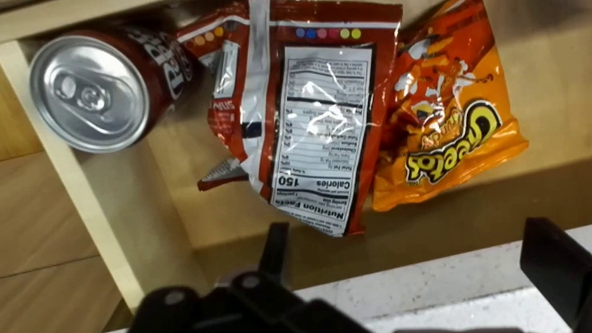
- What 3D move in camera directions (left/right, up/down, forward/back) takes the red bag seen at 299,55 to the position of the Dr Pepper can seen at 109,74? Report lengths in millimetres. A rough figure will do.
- left: 84 millimeters / down: 21 millimeters / back: 39 millimeters
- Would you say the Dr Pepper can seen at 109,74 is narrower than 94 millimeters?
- yes
